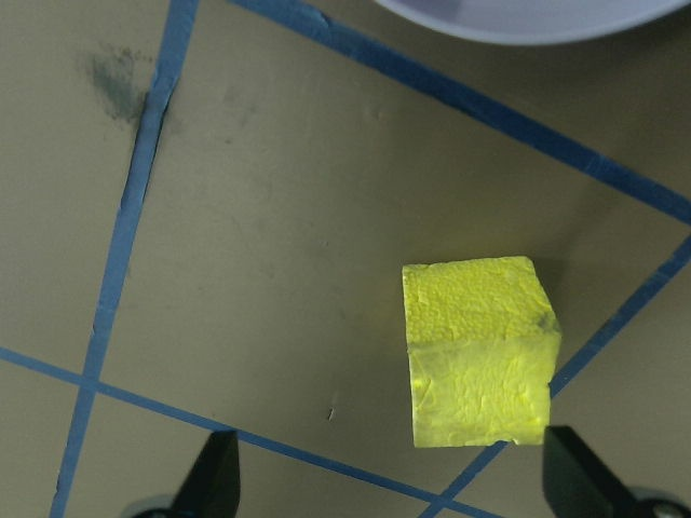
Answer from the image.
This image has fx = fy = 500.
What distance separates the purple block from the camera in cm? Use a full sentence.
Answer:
I don't see any purple block in this image.
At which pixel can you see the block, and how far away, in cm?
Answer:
x=479, y=351, 18.1cm
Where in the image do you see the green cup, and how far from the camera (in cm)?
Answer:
I can't tell, because I don't see any green cup.
